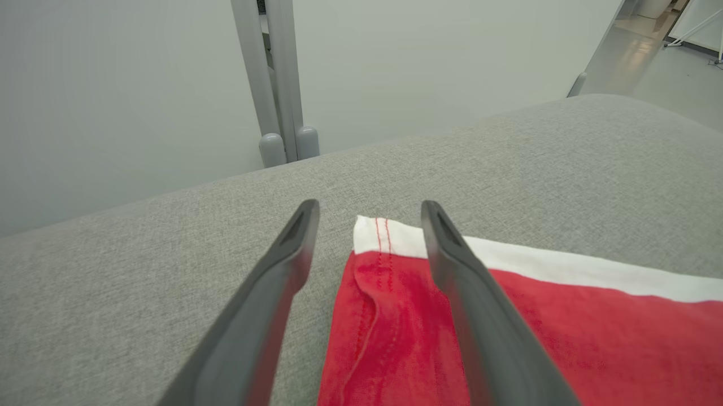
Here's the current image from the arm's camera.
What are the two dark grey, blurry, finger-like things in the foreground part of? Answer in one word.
Gripper

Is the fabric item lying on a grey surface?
Yes, it's on a grey surface.

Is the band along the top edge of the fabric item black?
No, the band along its top edge is white.

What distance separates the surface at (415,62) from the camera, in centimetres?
54.4 cm.

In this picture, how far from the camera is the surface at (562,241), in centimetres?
17.0 cm.

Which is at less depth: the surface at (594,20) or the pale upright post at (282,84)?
The pale upright post at (282,84).

